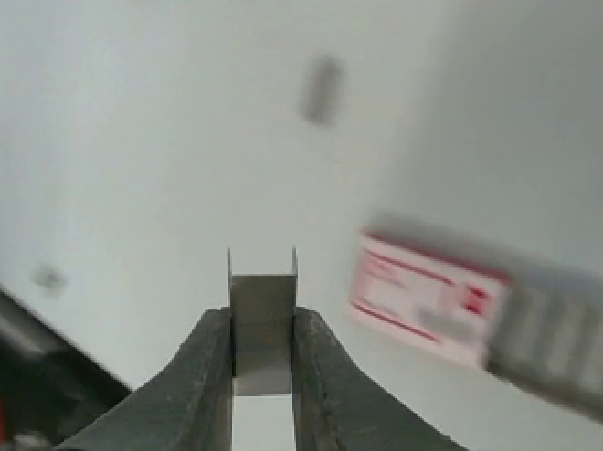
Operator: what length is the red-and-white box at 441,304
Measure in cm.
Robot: 6.3 cm or so.
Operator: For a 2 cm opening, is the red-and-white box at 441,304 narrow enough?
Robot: no
